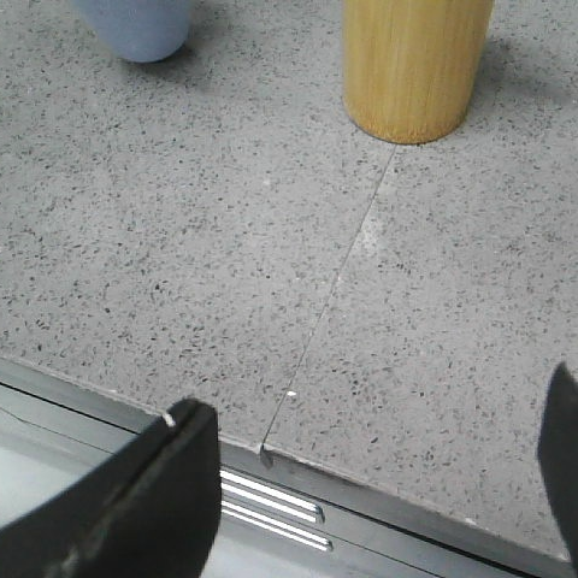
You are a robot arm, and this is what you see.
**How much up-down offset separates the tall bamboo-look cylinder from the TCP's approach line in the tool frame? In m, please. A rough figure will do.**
up 0.07 m

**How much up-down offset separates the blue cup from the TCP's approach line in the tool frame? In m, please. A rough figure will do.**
up 0.08 m

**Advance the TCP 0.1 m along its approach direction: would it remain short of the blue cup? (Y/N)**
Y

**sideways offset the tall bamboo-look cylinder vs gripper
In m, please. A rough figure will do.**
right 0.02 m

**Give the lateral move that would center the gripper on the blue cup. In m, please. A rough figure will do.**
left 0.14 m

